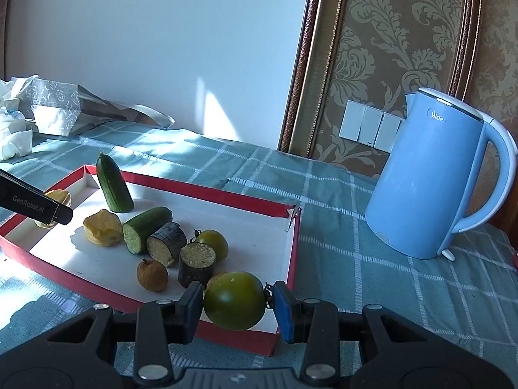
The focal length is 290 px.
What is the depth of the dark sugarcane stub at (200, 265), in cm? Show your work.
Actual size ≈ 3.1 cm
Opposite edges: (179, 264), (213, 266)
Size in the image = √((213 − 179)² + (266 − 264)²) = 34 px
Distance from the camera = focal length × actual size ÷ size in the image = 290 × 3.1 ÷ 34 = 26.4 cm
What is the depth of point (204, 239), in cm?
28.6
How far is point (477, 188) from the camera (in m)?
0.587
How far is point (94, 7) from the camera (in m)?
0.644
